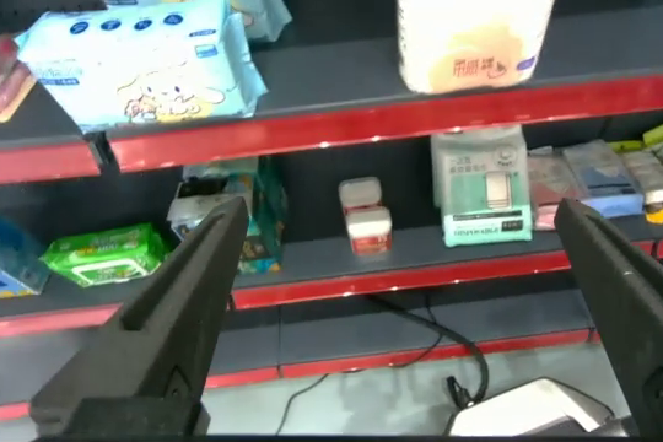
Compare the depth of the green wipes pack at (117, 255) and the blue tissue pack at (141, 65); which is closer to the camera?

The blue tissue pack

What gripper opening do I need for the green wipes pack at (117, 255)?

99 mm

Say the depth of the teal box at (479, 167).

793 mm

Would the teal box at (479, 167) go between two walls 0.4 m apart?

Yes

